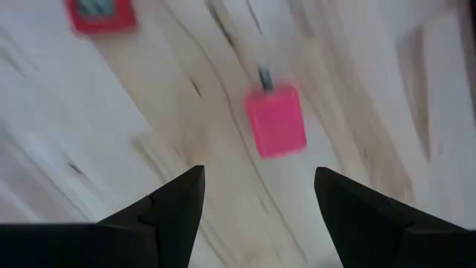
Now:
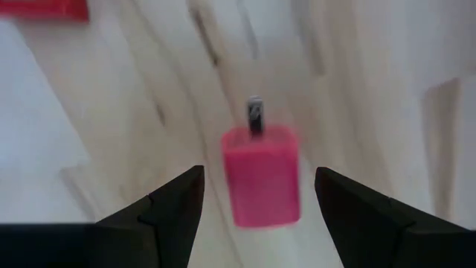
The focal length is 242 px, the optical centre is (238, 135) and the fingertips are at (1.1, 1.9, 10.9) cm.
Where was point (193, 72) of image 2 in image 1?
[215, 53]
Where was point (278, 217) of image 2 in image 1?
[291, 144]
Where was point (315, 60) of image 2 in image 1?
[305, 29]
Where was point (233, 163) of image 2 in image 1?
[253, 114]
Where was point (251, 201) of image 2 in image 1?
[270, 137]
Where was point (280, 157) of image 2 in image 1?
[288, 104]
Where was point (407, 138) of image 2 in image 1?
[387, 79]
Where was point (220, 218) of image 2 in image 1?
[248, 156]
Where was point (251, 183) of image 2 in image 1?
[268, 125]
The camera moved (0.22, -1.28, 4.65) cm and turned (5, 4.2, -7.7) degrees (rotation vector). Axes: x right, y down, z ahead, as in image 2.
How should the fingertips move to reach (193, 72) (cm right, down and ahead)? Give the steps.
Match in image 1: (215, 53)
Lens distortion: small, but the point shifts too little to triangulate reliably
Estimated depth ≈ 12.1 cm
Right of the camera = (x − centre x) × depth ÷ focal length = (193 − 238) × 12.1 ÷ 242 = -2.2 cm
Down from the camera = (y − centre y) × depth ÷ focal length = (72 − 135) × 12.1 ÷ 242 = -3.1 cm
From the fingertips = (right, down, depth) − fingertips = (-2.2, -3.1, 12.1) − (1.1, 1.9, 10.9) = (-3.3, -5.0, 1.2) cm
Between the fingers? no
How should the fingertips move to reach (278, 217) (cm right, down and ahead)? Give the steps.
Match in image 1: (291, 144)
Lens distortion: small
With the camera's turn undone = (291, 144) rotated by (-5, -4.2, 7.7) degrees = (270, 171)
Parallax in y = 171 − 217 = -46 px
Pixels from centre = 171 − 135 = 36 px
Depth = (focal length × move down − pixels from centre × move ahead) ÷ parallax = (242 × (-1.28) − 36 × 4.65) ÷ (-46) = (-309.76 − 167.4) ÷ (-46) = -477.16 ÷ (-46) = 10.4 cm
Right of the camera = (x − centre x) × depth ÷ focal length = (278 − 238) × 10.4 ÷ 242 = 1.7 cm
Down from the camera = (y − centre y) × depth ÷ focal length = (217 − 135) × 10.4 ÷ 242 = 3.5 cm
From the fingertips = (right, down, depth) − fingertips = (1.7, 3.5, 10.4) − (1.1, 1.9, 10.9) = (0.6, 1.6, -0.5) cm
Between the fingers? maybe
